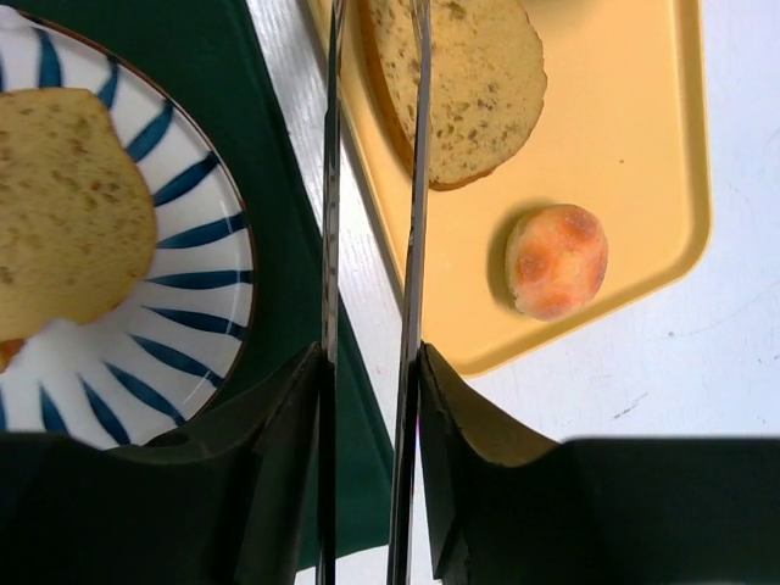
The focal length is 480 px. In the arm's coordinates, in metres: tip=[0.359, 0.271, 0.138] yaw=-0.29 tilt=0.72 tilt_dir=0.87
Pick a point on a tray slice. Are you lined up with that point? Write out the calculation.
Tray slice: pixel (474, 85)
Where the gripper would land if it went straight down: (313, 289)
Offset right in the image: about 0.079 m
Offset up in the image: about 0.098 m
Image right, in the arm's axes = (cos(yaw), sin(yaw)) = (cos(-0.29), sin(-0.29)) = (0.958, -0.286)
Image up, in the arm's axes = (-sin(yaw), cos(yaw)) = (0.286, 0.958)
Move = offset right * image right + offset up * image up = 0.079 * (0.958, -0.286) + 0.098 * (0.286, 0.958) = (0.104, 0.071) m
Goal = tip + move = (0.359, 0.271) + (0.104, 0.071) = (0.463, 0.342) m
Distance to move = sqrt(0.104^2 + 0.071^2) = 0.126 m
Lined up (within 0.02 m)? 0.126 >= 0.02, so no
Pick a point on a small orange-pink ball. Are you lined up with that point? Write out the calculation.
Small orange-pink ball: pixel (556, 261)
Where the gripper would land if it went straight down: (313, 289)
Offset right in the image: about 0.130 m
Offset up in the image: about 0.011 m
Image right, in the arm's axes = (cos(yaw), sin(yaw)) = (cos(-0.29), sin(-0.29)) = (0.958, -0.286)
Image up, in the arm's axes = (-sin(yaw), cos(yaw)) = (0.286, 0.958)
Move = offset right * image right + offset up * image up = 0.130 * (0.958, -0.286) + 0.011 * (0.286, 0.958) = (0.128, -0.027) m
Goal = tip + move = (0.359, 0.271) + (0.128, -0.027) = (0.487, 0.244) m
Distance to move = sqrt(0.128^2 + (-0.027)^2) = 0.131 m
Lined up (within 0.02 m)? 0.131 >= 0.02, so no
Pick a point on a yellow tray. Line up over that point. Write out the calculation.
Yellow tray: pixel (646, 146)
Where the gripper would land if it went straight down: (313, 289)
Offset right in the image: about 0.216 m
Offset up in the image: about 0.076 m
Image right, in the arm's axes = (cos(yaw), sin(yaw)) = (cos(-0.29), sin(-0.29)) = (0.958, -0.286)
Image up, in the arm's axes = (-sin(yaw), cos(yaw)) = (0.286, 0.958)
Move = offset right * image right + offset up * image up = 0.216 * (0.958, -0.286) + 0.076 * (0.286, 0.958) = (0.229, 0.011) m
Goal = tip + move = (0.359, 0.271) + (0.229, 0.011) = (0.588, 0.282) m
Distance to move = sqrt(0.229^2 + 0.011^2) = 0.229 m
Lined up already (within 0.02 m)? 0.229 >= 0.02, so no
